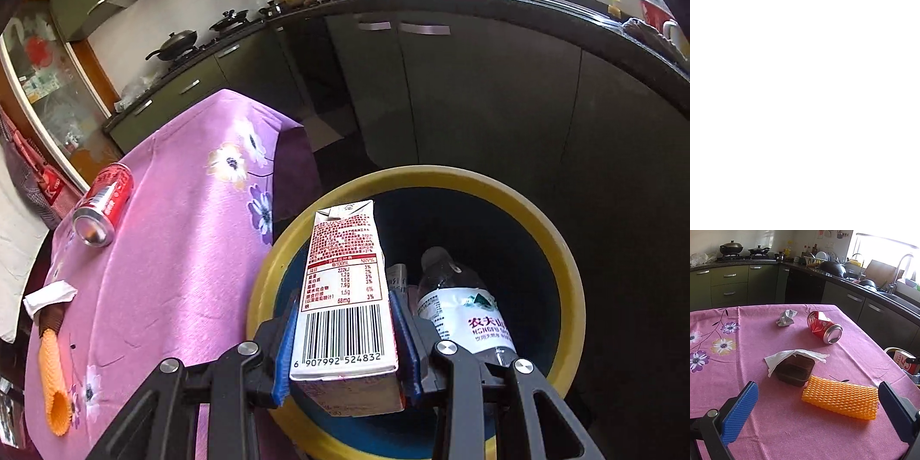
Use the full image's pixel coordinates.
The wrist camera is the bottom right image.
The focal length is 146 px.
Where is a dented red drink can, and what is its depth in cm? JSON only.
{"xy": [825, 328], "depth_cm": 38.2}
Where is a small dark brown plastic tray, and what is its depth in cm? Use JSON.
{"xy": [795, 370], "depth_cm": 28.2}
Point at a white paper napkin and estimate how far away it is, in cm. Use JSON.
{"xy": [781, 358], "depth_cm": 25.1}
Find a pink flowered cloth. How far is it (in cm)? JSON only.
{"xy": [795, 443], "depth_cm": 17.7}
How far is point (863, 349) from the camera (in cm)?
43.2
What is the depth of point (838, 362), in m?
0.356
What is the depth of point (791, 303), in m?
1.572
